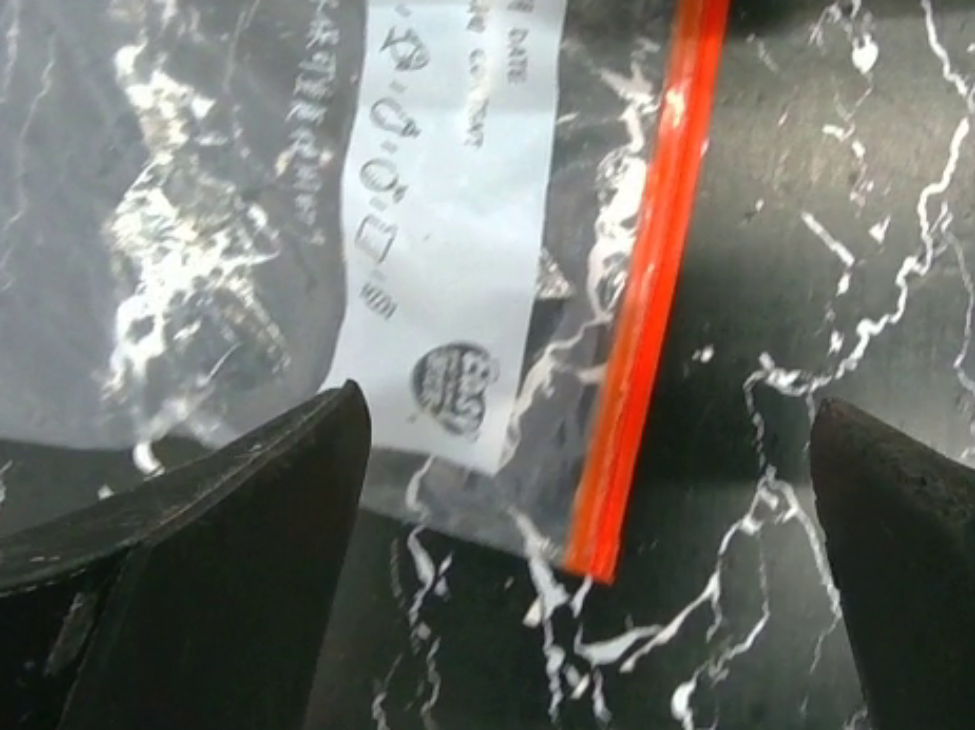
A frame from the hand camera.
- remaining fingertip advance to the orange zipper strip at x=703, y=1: 4 inches
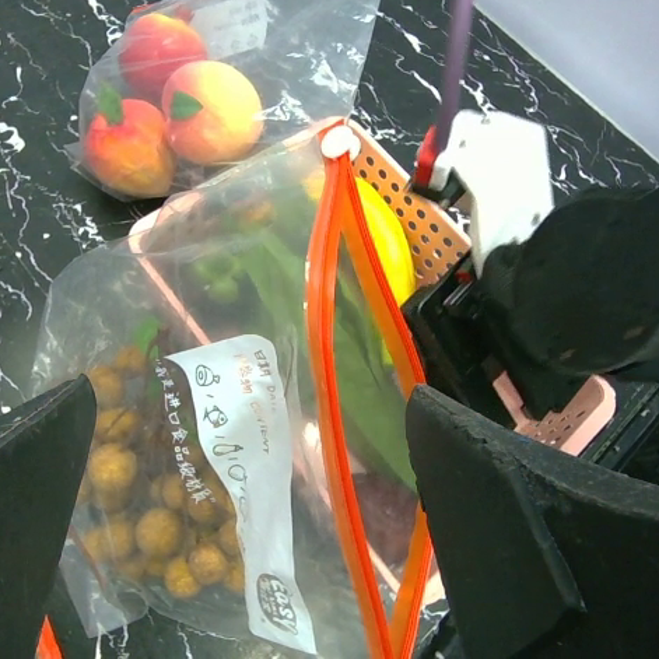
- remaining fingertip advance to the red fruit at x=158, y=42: 15 inches
